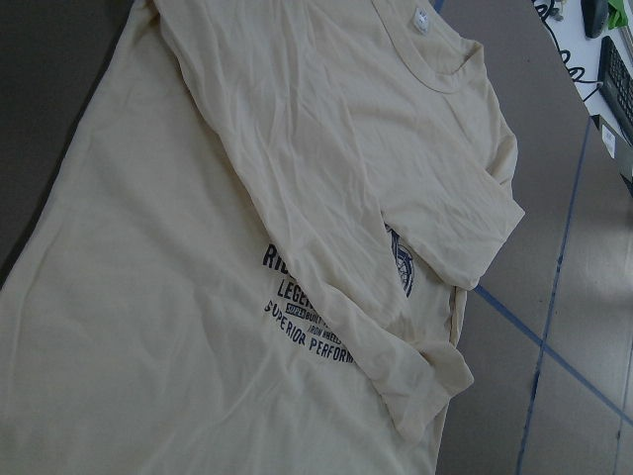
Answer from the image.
- Out of pixel (x=530, y=326) and pixel (x=596, y=238), which is closer in?
- pixel (x=530, y=326)
- Which is the more distant of pixel (x=113, y=251) and pixel (x=398, y=280)?
- pixel (x=398, y=280)
- depth from camera for pixel (x=482, y=66)
- 50.7 cm
- What's farther from the viewpoint: pixel (x=572, y=92) or pixel (x=422, y=141)?
- pixel (x=572, y=92)
